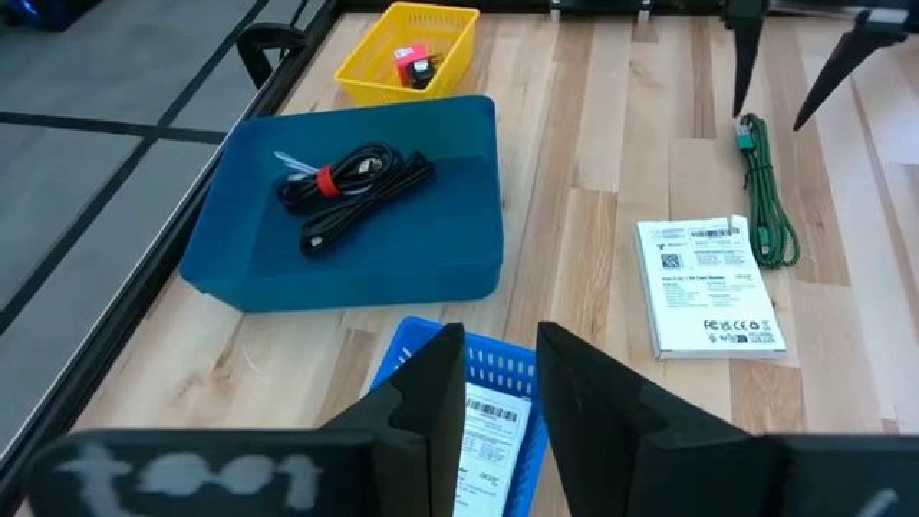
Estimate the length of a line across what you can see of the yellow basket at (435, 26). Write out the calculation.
Real size ≈ 13.2 cm
Edges: (353, 51), (469, 62)
Size in pixels = sqrt((469 - 353)^2 + (62 - 51)^2) = 117 px
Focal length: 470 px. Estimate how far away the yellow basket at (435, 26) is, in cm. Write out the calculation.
Depth = focal length * real size / size in pixels = 470 * 13.2 / 117 = 53.0 cm
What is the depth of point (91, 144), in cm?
205.2
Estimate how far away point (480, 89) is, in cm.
54.3
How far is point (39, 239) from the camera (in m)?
1.75
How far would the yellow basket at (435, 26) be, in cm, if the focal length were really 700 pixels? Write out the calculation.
Depth = focal length * real size / size in pixels = 700 * 13.2 / 117 = 79.0 cm
